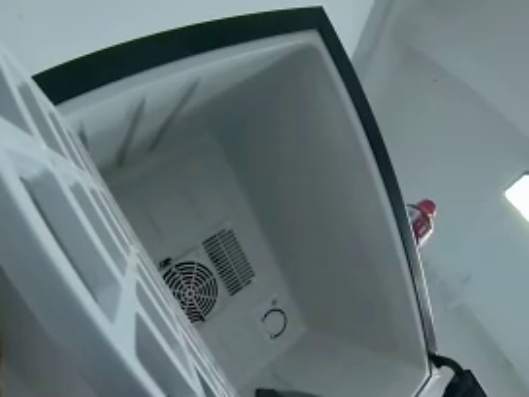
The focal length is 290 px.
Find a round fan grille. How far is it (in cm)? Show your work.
Position in the image: (193, 285)
Opposite edges: (178, 261), (211, 311)
Size in the image = sqrt((211 - 178)^2 + (311 - 261)^2) = 60 px
Actual size ≈ 8.0 cm
Depth = focal length * actual size / size in the image = 290 * 8.0 / 60 = 38.7 cm
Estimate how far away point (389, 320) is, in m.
0.29
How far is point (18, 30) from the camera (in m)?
0.43
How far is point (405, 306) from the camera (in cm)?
26.5
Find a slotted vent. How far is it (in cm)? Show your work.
Position in the image: (224, 250)
Opposite edges: (216, 234), (243, 286)
Size in the image = sqrt((243 - 216)^2 + (286 - 234)^2) = 59 px
Actual size ≈ 8.3 cm
Depth = focal length * actual size / size in the image = 290 * 8.3 / 59 = 40.8 cm
